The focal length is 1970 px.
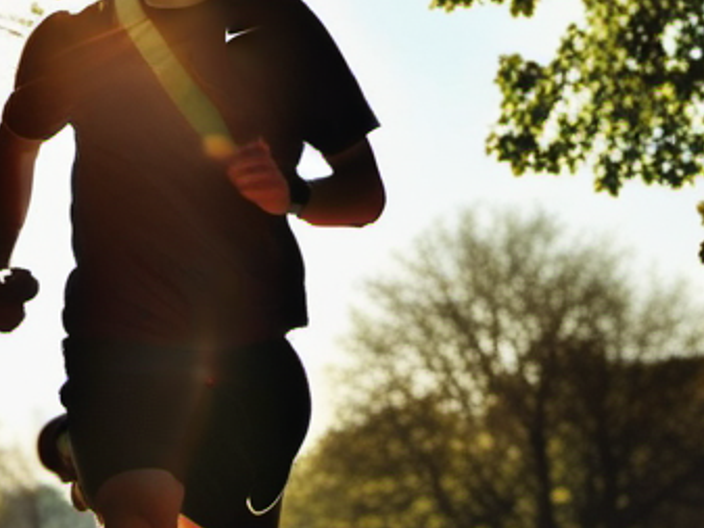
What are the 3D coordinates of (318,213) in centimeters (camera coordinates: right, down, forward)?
(-8, -11, 443)

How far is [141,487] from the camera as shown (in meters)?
4.21

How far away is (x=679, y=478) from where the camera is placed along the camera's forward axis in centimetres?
5038

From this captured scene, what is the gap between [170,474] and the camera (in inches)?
167

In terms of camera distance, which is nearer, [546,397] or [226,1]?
[226,1]

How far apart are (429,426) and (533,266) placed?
4.91m

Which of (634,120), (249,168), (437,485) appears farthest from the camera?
(437,485)

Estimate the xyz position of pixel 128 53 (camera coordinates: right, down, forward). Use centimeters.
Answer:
(-50, -47, 440)

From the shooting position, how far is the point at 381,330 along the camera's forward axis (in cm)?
4958

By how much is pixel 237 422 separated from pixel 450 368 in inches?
1822

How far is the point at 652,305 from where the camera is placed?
5083cm

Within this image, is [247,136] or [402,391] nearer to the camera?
[247,136]

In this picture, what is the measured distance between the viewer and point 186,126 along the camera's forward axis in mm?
4314

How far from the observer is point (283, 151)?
14.7 ft

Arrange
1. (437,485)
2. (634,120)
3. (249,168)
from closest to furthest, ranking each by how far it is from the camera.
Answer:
(249,168) → (634,120) → (437,485)

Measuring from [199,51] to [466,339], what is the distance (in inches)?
1812

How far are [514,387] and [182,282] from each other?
4710 cm

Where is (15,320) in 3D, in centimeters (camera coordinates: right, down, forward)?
(-77, 13, 447)

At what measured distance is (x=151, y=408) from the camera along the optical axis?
4.22 m

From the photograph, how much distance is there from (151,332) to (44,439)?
21.6 inches

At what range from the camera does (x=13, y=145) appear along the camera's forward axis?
15.0 ft

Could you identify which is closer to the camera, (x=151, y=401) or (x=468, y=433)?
(x=151, y=401)

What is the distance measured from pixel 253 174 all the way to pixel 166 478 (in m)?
0.69
